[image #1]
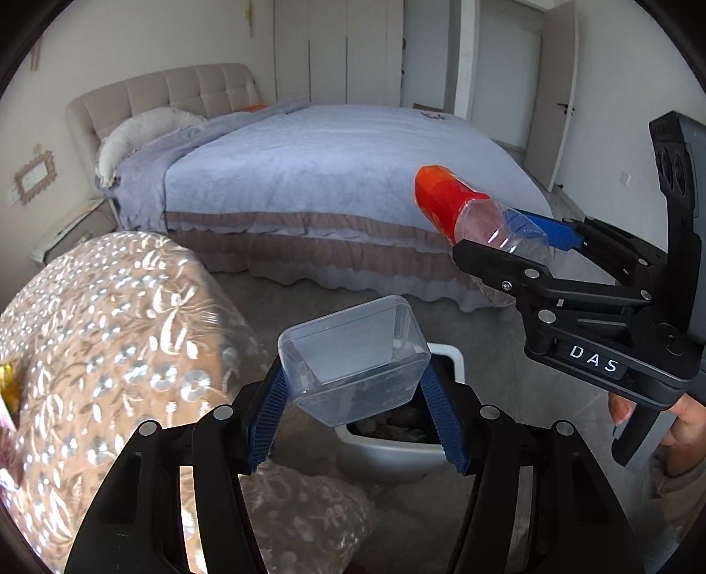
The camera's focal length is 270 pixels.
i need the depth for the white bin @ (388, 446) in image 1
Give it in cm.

35.3 centimetres.

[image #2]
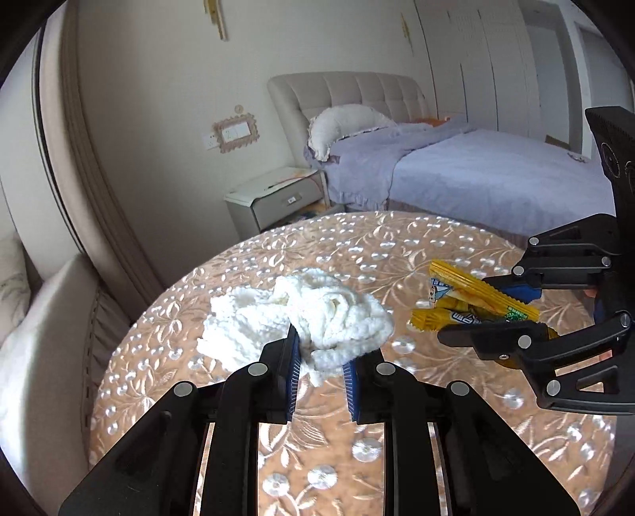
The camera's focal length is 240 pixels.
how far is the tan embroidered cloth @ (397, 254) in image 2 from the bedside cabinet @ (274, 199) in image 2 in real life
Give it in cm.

90.7 centimetres.

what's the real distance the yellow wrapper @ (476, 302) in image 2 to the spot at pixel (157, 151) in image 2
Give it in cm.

141.7 centimetres.

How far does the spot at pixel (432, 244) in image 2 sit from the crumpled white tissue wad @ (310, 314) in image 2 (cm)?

35.8 centimetres.

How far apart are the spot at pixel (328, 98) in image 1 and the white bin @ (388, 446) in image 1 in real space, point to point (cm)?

337.7 centimetres.

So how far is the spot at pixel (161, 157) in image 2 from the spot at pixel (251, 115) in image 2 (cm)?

59.1 centimetres.

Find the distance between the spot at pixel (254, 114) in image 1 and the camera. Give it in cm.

140.5 centimetres.

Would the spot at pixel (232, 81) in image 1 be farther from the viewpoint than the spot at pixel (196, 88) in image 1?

Yes.

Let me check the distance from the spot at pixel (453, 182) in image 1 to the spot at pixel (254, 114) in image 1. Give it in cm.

181.7 centimetres.

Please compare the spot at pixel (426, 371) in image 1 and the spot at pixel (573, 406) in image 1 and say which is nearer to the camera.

The spot at pixel (426, 371) in image 1.

